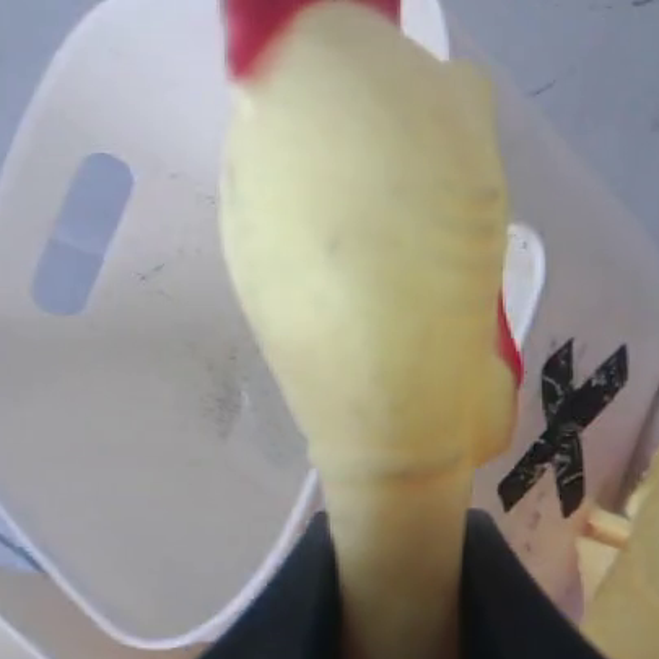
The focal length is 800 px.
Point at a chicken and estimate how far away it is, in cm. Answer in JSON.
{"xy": [366, 210], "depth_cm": 8.3}
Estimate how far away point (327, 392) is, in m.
0.088
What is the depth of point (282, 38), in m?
0.084
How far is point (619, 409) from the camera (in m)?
0.243
